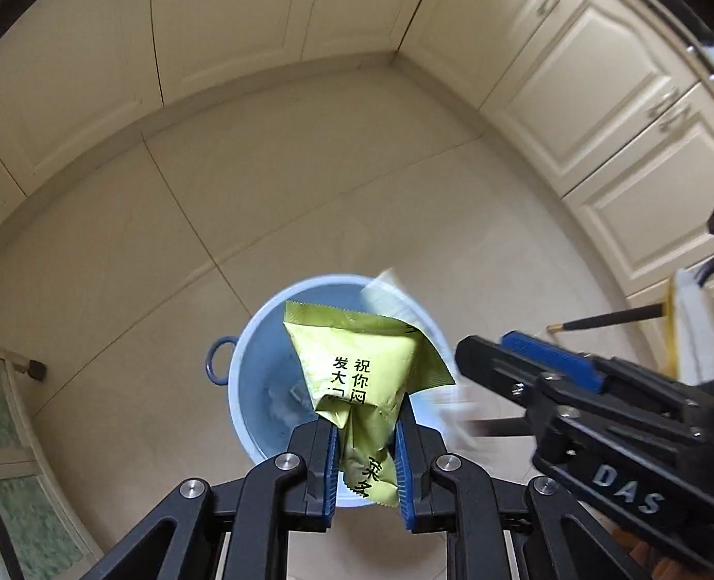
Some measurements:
Depth comparison between the point at <250, 239> and the green snack packet at pixel <363, 365>: which is farther? Reply in plain English.
The point at <250, 239> is deeper.

Need to know if the point at <400, 220> is further from the camera than the tiled floor at pixel <157, 226>.
yes

What's the z-distance of the point at <342, 127> from the camera? Reply in plain English.
Looks like 0.921 meters.

Looking at this photo, what's the depth of the point at <441, 161>? Reply in plain English.
0.965 meters.

For this image, determine the depth of the point at <388, 567>. Reply in plain English.
About 0.511 meters from the camera.

The point at <530, 185>: more than 0.7 meters from the lens or not?
yes

